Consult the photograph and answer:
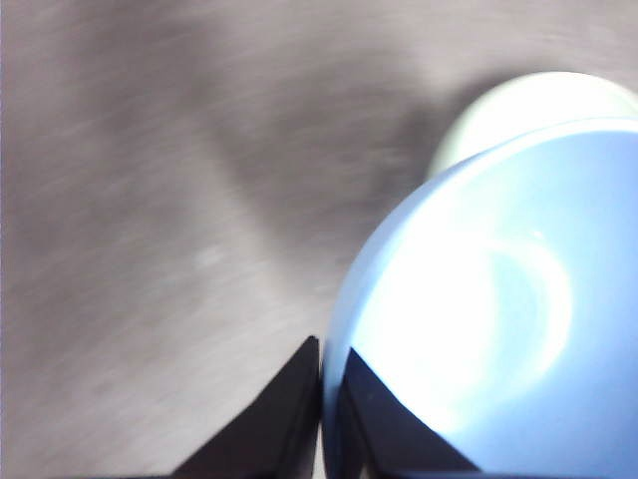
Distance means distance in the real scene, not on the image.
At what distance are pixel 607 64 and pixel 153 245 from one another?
0.329m

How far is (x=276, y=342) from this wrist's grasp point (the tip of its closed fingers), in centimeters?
14.3

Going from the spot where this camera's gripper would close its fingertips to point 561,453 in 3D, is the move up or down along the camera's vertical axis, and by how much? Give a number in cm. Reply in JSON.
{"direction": "down", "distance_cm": 4.5}

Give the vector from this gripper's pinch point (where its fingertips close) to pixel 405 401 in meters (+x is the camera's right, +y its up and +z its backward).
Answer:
(0.027, -0.028, -0.040)

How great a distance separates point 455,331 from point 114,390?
18.0 centimetres

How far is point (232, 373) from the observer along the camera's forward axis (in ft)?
0.832

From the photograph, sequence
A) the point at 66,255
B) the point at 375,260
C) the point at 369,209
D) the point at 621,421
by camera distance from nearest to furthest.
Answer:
1. the point at 375,260
2. the point at 621,421
3. the point at 66,255
4. the point at 369,209

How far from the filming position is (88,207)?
240 millimetres

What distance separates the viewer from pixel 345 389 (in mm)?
93

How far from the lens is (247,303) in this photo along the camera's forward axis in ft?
0.843

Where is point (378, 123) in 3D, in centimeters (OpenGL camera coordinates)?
(3.2, 7.2, -28.0)

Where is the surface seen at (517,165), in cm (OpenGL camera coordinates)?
(5.7, 2.2, -13.5)

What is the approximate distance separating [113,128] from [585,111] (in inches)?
11.55

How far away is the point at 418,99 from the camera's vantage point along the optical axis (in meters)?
0.287

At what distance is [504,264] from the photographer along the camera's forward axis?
171mm

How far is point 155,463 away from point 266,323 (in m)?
0.093

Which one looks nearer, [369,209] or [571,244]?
[571,244]

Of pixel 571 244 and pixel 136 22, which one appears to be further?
pixel 136 22

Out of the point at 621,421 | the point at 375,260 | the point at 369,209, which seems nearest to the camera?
the point at 375,260

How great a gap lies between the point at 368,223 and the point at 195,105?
0.120 m

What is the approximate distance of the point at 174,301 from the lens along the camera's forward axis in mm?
248

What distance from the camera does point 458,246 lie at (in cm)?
16.5

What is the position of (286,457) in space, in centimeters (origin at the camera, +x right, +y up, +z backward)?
(-0.7, -3.6, -7.4)

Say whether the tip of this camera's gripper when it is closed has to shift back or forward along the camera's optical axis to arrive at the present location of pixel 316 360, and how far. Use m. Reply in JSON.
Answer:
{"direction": "back", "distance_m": 0.018}

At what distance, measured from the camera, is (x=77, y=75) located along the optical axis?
0.790 ft

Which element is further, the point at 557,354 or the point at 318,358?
the point at 557,354

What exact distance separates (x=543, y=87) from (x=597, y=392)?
0.198 m
